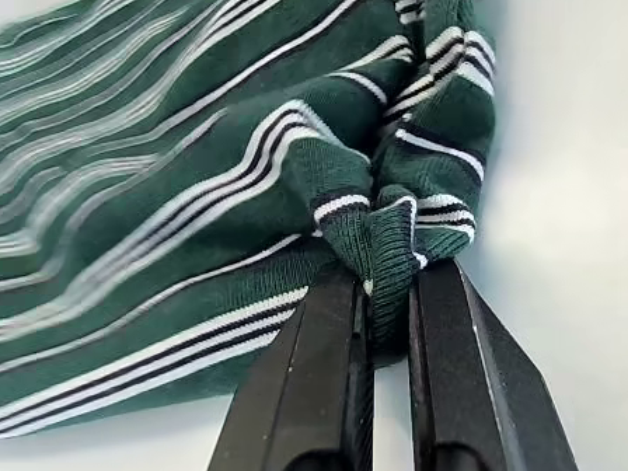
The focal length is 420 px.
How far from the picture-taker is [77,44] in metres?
0.257

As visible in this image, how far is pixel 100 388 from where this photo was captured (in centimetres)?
13.4

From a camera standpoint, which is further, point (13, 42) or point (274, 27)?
point (13, 42)

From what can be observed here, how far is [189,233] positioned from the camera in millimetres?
127

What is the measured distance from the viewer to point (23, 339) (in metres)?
0.160

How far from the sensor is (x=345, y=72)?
0.388 ft

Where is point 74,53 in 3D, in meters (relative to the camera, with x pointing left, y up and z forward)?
(0.132, 0.101, 0.254)

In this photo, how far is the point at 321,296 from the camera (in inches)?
2.88

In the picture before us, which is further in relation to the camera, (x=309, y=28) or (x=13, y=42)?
(x=13, y=42)

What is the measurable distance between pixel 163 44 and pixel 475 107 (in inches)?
6.30

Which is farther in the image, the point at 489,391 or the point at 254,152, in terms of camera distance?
the point at 254,152

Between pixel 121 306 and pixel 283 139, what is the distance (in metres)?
0.074

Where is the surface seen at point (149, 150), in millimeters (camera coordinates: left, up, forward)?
(62, 32, 169)

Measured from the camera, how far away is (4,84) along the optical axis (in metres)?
0.275

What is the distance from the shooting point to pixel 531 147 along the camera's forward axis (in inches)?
4.03

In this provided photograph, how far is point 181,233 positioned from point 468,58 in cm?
9.2

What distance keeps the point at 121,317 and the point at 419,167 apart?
9.9 centimetres

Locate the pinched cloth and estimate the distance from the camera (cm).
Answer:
[379,247], 7.8 cm
